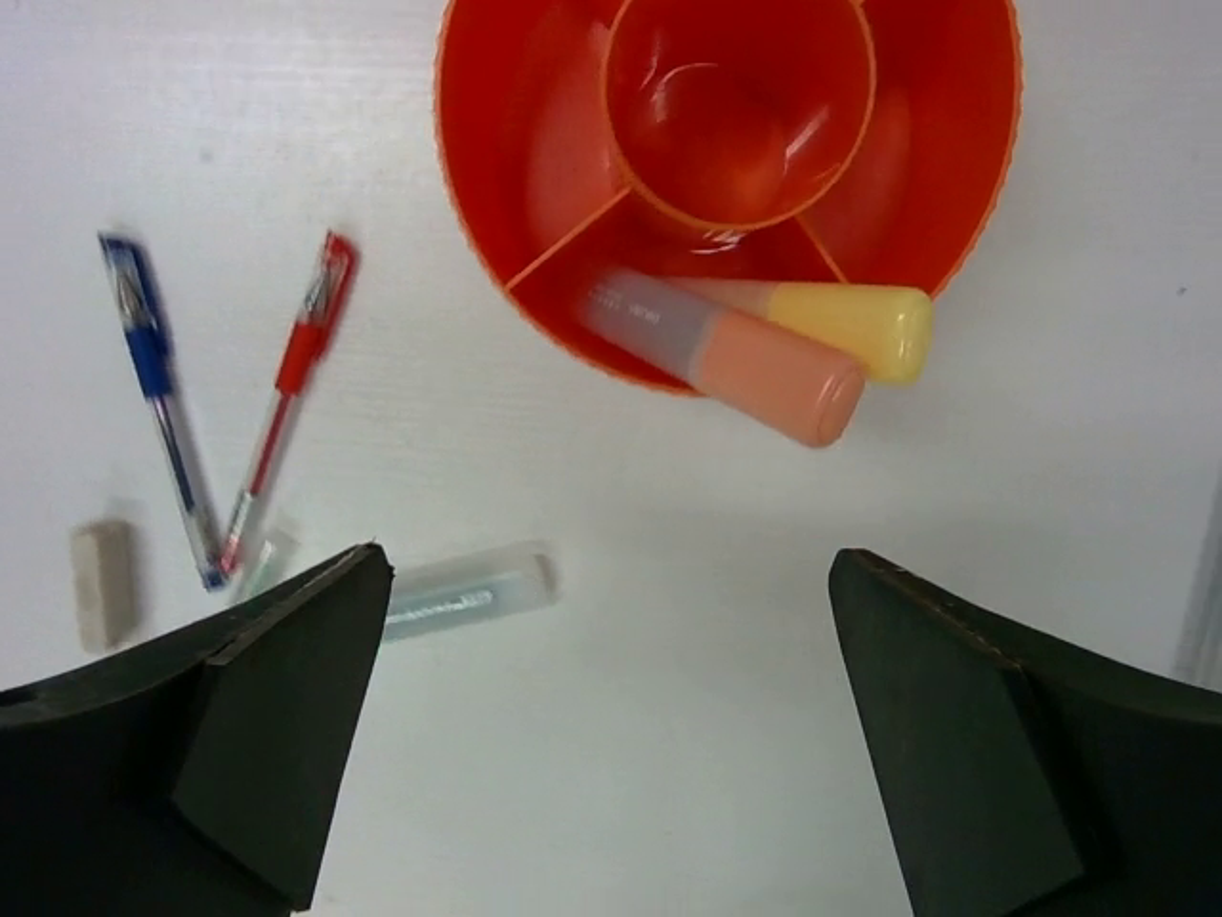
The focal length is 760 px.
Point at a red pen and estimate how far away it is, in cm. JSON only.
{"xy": [337, 262], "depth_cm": 28.9}
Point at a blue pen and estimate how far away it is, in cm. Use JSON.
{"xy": [146, 335], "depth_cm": 29.5}
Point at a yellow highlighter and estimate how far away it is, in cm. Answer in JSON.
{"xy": [881, 325], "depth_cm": 16.7}
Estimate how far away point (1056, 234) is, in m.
0.285
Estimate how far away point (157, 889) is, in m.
0.077
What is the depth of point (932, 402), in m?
0.300
